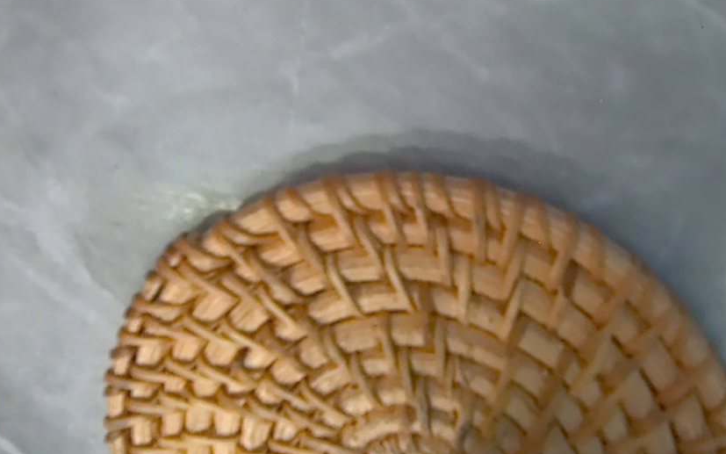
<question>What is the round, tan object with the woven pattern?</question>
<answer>A woven coaster or mat</answer>
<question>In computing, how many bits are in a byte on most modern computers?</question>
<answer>Eight bits</answer>
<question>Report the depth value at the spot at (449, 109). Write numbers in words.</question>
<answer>Eight centimetres</answer>
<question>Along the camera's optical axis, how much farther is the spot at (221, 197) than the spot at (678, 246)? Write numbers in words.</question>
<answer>Two centimetres</answer>
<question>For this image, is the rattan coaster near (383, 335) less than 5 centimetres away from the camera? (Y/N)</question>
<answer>N</answer>
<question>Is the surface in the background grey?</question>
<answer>Yes, it's grey.</answer>
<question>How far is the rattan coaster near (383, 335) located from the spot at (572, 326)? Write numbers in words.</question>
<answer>Three centimetres</answer>
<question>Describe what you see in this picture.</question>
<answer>A round, tan woven mat that looks like rattan lies on a grey, marble-like surface, with its lower part cut off by the edge of the photo.</answer>
